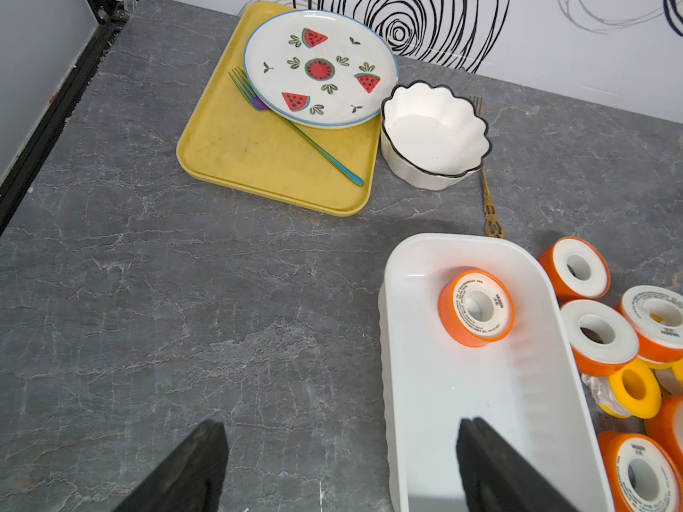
Please determine the vector pointing from the gripper's fingertips to the orange-flanged white sealing tape spool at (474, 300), with components in mm along the camera axes (x right, y down, z forward).
(141, -3, 240)

